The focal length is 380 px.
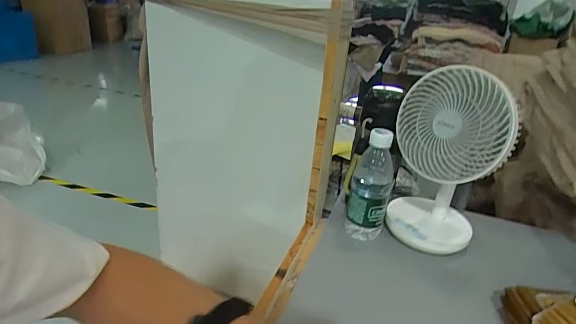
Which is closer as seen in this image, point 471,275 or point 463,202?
point 471,275

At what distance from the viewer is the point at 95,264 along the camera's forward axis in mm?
313

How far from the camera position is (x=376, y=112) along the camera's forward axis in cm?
61.1

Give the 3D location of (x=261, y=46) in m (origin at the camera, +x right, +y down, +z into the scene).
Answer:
(-0.043, -0.185, 0.607)

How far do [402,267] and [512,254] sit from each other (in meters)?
0.191

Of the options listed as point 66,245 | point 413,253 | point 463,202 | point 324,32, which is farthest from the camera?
point 463,202

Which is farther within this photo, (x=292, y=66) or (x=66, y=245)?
(x=292, y=66)

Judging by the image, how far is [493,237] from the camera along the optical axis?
2.080 ft

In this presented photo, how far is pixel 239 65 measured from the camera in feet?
2.406

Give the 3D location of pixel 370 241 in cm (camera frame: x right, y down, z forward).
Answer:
(13.2, 12.8, 60.6)

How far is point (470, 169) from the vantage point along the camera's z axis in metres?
0.512

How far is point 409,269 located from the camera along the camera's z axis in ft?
1.828

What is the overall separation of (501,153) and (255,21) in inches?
15.07

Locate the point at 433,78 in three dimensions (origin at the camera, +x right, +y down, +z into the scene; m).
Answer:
(0.213, -0.122, 0.555)

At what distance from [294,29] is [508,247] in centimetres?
48.6

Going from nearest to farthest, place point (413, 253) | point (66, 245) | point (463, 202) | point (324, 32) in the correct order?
point (66, 245)
point (324, 32)
point (413, 253)
point (463, 202)

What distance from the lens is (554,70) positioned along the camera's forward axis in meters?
0.711

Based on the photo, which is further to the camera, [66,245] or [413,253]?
[413,253]

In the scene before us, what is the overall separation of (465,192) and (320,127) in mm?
334

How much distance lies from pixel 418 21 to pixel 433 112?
2357 mm

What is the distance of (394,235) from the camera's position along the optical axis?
23.96 inches

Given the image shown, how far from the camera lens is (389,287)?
1.689 ft

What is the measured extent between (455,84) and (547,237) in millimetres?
343
